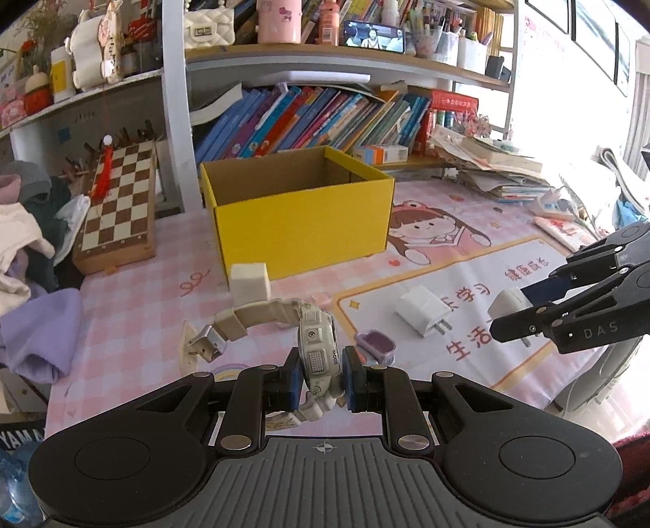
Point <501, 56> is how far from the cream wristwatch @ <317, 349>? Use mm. 976 mm
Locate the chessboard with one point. <120, 203>
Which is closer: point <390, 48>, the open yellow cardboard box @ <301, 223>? The open yellow cardboard box @ <301, 223>
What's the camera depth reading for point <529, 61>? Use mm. 644 mm
